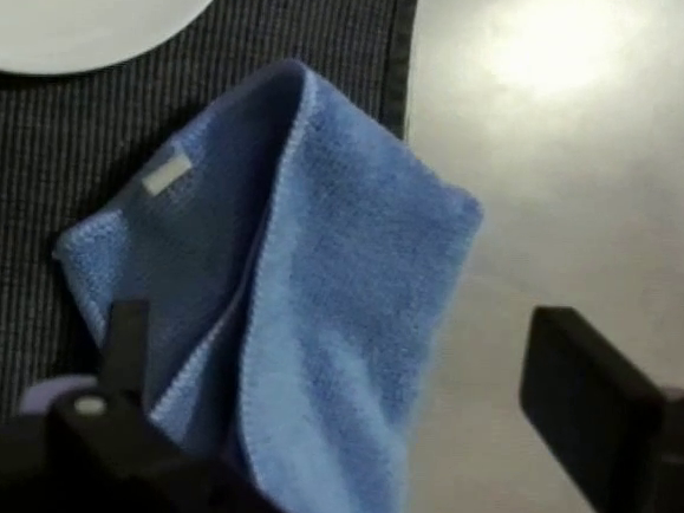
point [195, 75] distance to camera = 28.3 cm.
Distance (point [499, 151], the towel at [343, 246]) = 8.0 cm.
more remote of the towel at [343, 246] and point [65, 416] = The towel at [343, 246].
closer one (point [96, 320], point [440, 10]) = Point [96, 320].
